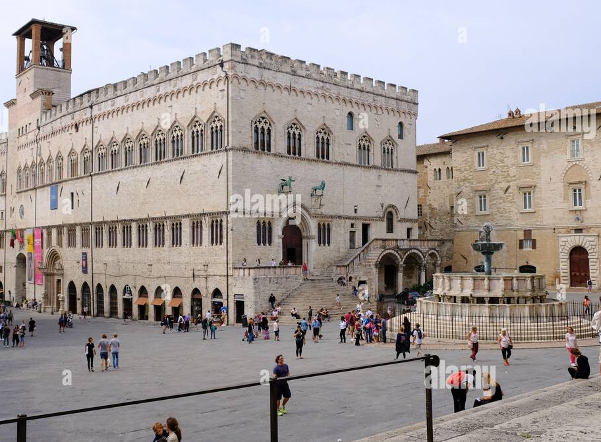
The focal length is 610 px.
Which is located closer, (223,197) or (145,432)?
(145,432)

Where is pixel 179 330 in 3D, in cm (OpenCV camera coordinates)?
(-747, 675, 3705)

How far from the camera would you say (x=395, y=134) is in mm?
51797

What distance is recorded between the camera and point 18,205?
208 ft

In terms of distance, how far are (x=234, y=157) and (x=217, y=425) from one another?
29188 millimetres

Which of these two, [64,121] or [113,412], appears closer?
[113,412]

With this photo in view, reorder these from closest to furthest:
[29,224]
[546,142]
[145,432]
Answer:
1. [145,432]
2. [546,142]
3. [29,224]

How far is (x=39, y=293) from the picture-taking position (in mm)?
58376

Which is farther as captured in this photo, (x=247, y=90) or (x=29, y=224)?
(x=29, y=224)

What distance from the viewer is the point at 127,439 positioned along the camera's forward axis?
11373 mm

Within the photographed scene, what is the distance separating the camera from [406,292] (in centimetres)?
4348

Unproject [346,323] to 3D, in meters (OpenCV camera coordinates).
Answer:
(2.11, 4.78, 28.31)

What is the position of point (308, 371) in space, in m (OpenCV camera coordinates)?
(0.24, 4.97, 19.95)

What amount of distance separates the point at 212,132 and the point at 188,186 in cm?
430

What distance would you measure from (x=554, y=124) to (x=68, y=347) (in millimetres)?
39279

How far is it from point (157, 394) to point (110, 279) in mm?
34672

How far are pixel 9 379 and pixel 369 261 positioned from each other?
93.2 ft

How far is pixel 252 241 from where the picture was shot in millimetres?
40610

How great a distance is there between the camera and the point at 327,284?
135 ft

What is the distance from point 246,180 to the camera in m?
40.6

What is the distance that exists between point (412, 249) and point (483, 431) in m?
40.5

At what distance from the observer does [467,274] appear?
2777 cm

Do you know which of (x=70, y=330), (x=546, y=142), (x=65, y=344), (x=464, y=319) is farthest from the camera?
(x=546, y=142)
